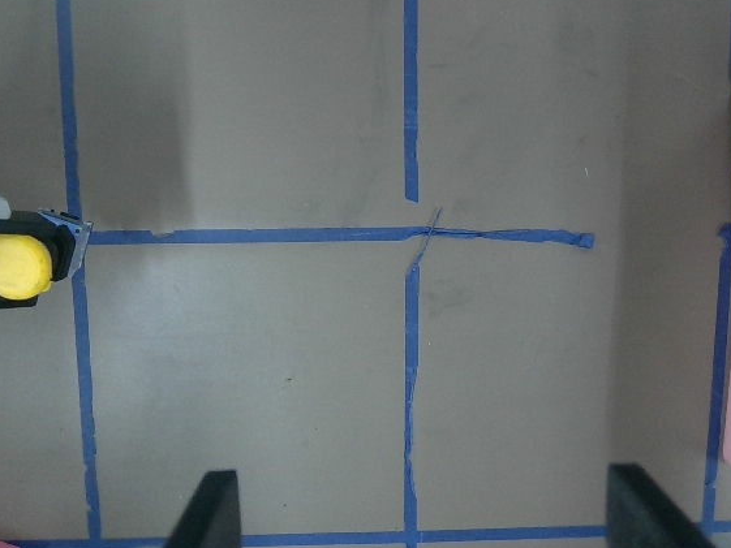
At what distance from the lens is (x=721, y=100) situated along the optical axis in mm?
432

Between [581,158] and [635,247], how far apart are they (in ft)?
0.26

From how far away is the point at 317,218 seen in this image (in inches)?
17.30

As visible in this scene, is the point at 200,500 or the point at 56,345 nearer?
the point at 200,500

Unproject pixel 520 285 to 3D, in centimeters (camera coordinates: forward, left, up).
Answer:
(44.9, -11.5, -0.9)

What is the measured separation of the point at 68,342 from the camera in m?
0.45

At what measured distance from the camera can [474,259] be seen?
44.6 centimetres

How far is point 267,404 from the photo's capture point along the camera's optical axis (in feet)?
1.50

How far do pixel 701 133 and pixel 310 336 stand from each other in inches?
12.71

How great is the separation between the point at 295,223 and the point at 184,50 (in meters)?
0.14

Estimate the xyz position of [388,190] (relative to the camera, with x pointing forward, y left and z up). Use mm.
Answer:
(438, -17, 60)

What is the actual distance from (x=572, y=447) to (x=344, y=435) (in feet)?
0.58

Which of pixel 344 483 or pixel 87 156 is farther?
pixel 344 483

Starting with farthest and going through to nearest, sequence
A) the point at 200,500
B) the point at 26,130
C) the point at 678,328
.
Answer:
the point at 678,328
the point at 26,130
the point at 200,500

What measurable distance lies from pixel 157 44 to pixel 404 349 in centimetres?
28.0

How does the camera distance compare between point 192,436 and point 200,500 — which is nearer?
point 200,500

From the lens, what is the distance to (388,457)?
46.6 cm

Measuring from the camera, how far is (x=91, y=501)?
1.531ft

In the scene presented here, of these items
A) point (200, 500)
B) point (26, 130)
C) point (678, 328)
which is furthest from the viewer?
point (678, 328)

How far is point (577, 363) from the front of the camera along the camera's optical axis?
0.46 m

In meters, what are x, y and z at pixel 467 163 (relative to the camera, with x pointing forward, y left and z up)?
(0.436, -0.074, 0.080)

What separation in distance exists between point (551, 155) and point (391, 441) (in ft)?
0.80

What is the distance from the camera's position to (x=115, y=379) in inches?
17.85
